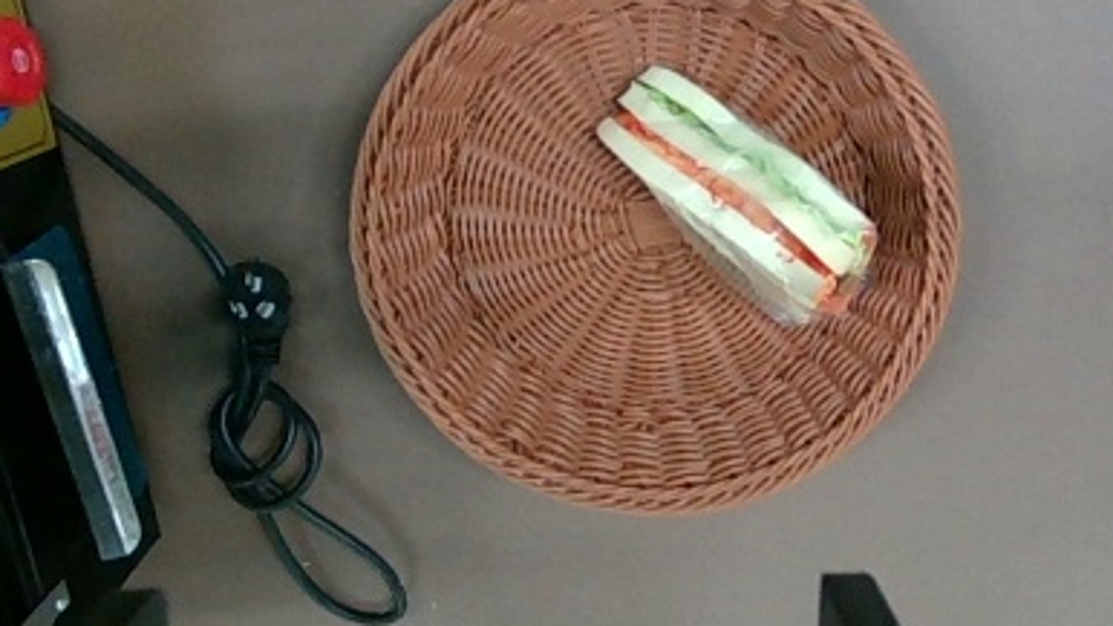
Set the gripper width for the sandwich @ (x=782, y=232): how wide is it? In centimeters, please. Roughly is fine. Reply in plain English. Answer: The breadth of the sandwich @ (x=782, y=232) is about 6 centimeters.
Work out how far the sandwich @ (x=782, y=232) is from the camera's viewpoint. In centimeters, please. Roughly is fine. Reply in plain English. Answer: Seen from the camera, the sandwich @ (x=782, y=232) lies at a depth of 48 centimeters.
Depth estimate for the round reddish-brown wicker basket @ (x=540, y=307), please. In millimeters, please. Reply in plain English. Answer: The camera is separated from the round reddish-brown wicker basket @ (x=540, y=307) by 591 millimeters.
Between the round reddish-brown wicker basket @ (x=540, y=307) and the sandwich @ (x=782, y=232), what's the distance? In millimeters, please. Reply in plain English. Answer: The round reddish-brown wicker basket @ (x=540, y=307) and the sandwich @ (x=782, y=232) sit about 167 millimeters from each other.
